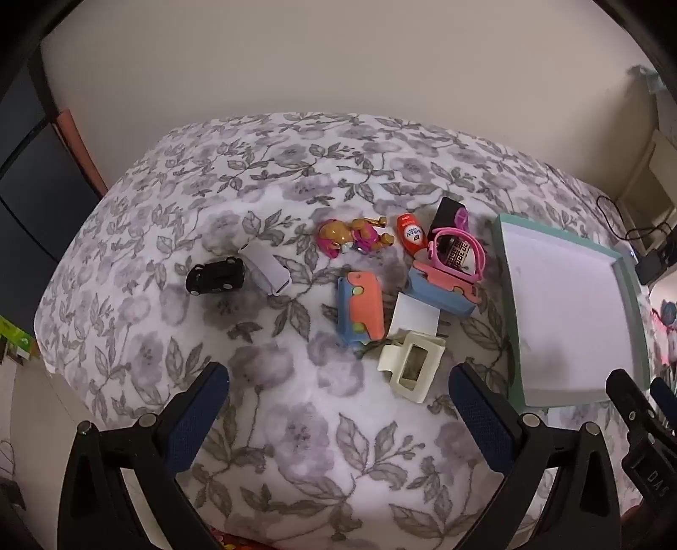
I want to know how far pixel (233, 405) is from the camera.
about 213 millimetres
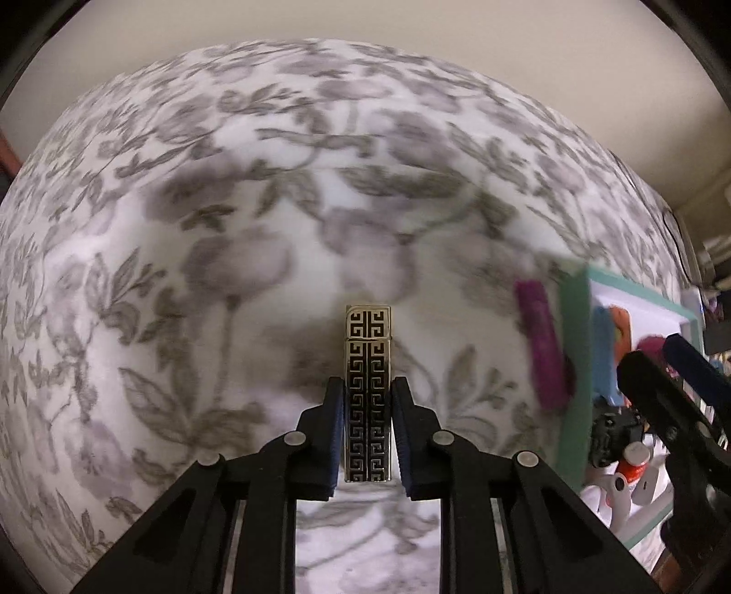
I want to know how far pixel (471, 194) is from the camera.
about 160 millimetres
